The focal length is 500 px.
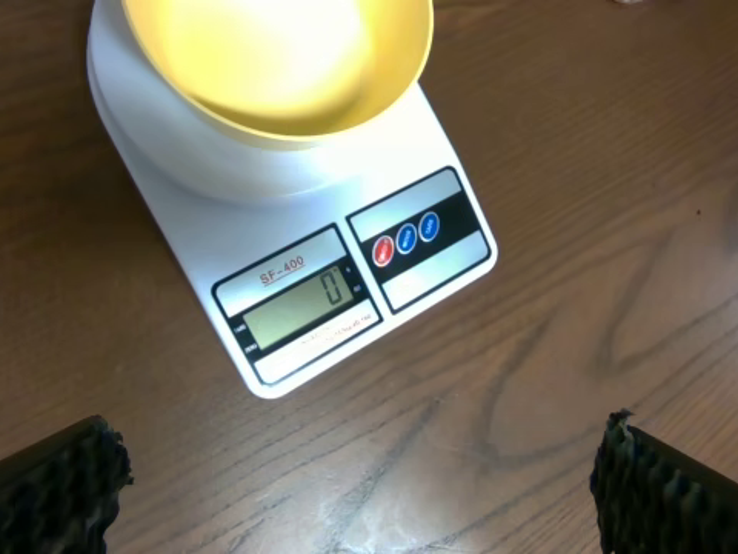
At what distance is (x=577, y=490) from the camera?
0.291 metres

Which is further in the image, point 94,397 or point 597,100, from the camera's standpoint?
point 597,100

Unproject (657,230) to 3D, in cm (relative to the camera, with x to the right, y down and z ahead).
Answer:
(19.1, -3.1, 33.0)

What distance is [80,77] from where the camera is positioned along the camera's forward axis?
0.240m

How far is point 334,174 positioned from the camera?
0.238m

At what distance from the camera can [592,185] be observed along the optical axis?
0.319 metres

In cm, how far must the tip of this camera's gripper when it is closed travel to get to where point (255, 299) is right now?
14.8

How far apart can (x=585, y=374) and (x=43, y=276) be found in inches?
11.63

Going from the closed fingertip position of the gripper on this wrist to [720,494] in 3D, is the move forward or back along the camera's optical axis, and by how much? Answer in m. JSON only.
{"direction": "back", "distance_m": 0.027}

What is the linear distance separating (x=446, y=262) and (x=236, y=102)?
0.426ft

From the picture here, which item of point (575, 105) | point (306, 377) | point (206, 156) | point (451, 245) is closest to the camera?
point (206, 156)

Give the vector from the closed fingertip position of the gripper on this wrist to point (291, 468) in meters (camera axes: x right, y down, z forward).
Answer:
(-0.037, 0.061, 0.152)

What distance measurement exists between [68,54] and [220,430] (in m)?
0.197

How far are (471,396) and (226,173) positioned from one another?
174 mm

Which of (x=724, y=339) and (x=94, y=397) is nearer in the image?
(x=94, y=397)

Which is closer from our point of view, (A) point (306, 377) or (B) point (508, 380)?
(A) point (306, 377)

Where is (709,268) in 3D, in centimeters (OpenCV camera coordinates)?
(23.2, -0.6, 33.9)

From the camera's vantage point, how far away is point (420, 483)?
0.265 m

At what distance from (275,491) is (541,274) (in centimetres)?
19.2

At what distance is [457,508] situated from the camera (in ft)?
0.882

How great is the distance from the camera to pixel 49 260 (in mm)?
227

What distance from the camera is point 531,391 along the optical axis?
0.289 m

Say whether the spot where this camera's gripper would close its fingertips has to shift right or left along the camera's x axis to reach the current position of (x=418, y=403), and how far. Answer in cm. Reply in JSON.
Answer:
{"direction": "right", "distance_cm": 2.9}

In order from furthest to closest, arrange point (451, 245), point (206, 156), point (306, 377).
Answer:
point (451, 245), point (306, 377), point (206, 156)

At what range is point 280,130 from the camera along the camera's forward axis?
0.221 metres

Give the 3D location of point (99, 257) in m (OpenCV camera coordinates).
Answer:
(-0.127, -0.009, 0.233)

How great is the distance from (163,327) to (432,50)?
0.218 meters
